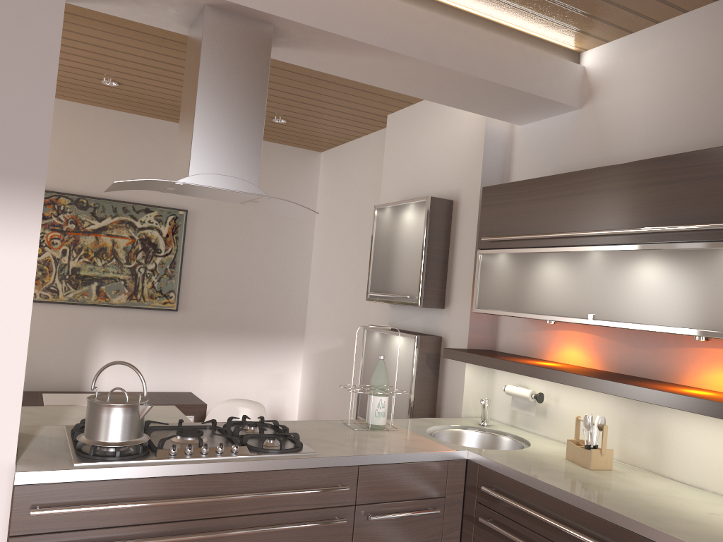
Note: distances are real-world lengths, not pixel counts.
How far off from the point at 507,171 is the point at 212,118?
67.7 inches

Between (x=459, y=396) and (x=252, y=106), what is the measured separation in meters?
1.83

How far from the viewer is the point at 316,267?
535 centimetres

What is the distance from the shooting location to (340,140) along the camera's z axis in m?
5.01

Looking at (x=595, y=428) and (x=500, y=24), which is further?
(x=500, y=24)

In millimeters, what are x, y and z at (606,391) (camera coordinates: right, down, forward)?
(882, 434, 2258)

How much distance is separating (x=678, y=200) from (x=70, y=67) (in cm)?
344

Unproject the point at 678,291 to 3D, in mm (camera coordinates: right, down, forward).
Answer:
(1031, 66, 2038)

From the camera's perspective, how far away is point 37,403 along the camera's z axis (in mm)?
4032

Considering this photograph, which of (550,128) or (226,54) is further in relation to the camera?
(550,128)

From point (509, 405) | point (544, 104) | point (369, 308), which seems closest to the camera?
point (544, 104)

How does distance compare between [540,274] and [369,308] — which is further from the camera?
[369,308]

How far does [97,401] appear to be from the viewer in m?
1.96

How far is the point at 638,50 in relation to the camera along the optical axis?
2.64 m

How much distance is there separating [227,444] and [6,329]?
0.82 metres

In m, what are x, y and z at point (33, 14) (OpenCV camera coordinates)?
(-0.96, -0.75, 1.83)

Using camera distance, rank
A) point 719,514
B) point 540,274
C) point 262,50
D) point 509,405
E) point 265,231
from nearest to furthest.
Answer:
point 719,514
point 262,50
point 540,274
point 509,405
point 265,231

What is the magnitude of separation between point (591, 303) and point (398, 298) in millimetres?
1366

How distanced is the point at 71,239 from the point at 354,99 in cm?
231

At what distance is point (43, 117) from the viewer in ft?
6.06

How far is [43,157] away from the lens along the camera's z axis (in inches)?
72.8

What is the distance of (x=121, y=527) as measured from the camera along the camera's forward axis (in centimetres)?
189

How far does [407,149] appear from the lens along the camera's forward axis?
12.9 ft
